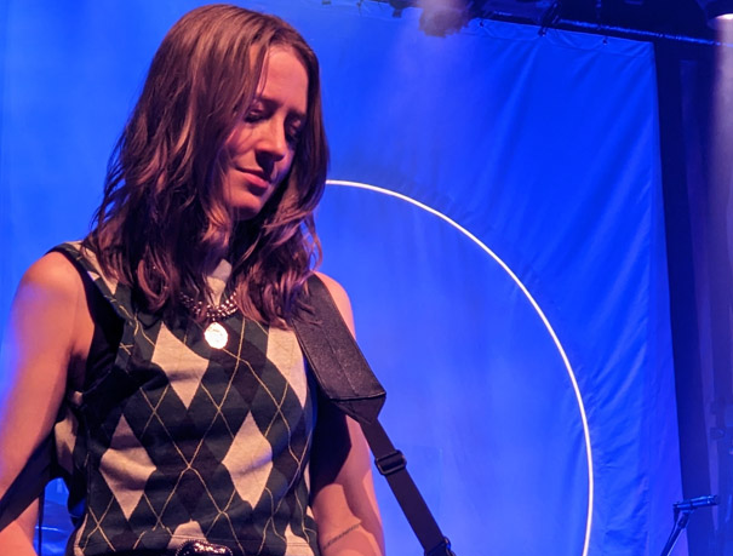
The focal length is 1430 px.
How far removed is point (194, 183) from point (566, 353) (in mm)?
5653

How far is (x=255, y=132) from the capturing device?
193 centimetres

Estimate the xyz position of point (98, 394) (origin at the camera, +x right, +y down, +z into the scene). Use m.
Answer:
(-0.34, 0.15, 1.80)

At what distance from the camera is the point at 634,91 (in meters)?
7.84

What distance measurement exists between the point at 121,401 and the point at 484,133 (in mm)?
5839

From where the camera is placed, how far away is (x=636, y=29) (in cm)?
804

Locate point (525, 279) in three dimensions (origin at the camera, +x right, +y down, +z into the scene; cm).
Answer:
(81, 1, 741)

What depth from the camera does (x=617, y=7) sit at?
7.95 metres

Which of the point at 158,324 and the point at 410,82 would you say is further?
the point at 410,82

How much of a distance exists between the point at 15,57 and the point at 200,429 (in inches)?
207

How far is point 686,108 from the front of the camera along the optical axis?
8.18 m

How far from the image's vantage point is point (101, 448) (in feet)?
5.84

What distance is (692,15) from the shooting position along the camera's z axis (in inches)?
319

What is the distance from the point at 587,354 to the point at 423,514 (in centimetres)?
544

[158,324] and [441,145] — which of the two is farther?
[441,145]

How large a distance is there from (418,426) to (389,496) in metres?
0.55

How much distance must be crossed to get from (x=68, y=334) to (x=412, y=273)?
214 inches

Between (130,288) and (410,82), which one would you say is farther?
(410,82)

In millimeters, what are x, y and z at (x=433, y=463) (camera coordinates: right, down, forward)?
(322, 895, 6872)

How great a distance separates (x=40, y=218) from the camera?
6.55 meters

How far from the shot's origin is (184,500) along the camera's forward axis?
172 cm
